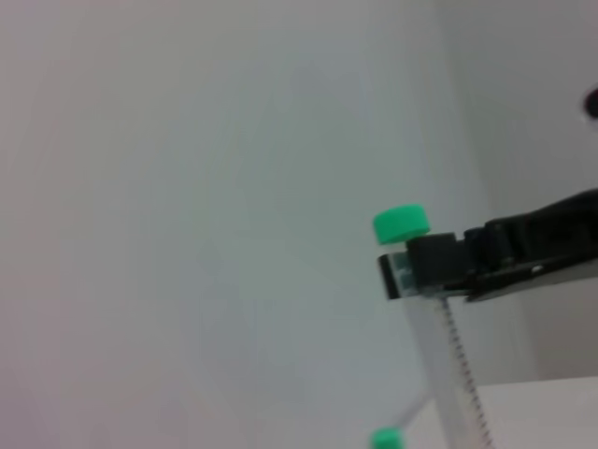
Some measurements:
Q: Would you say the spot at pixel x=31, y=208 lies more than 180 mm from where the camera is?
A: Yes.
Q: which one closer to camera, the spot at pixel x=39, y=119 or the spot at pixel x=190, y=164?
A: The spot at pixel x=39, y=119.
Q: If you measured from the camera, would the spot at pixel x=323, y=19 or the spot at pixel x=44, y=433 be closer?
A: The spot at pixel x=44, y=433.
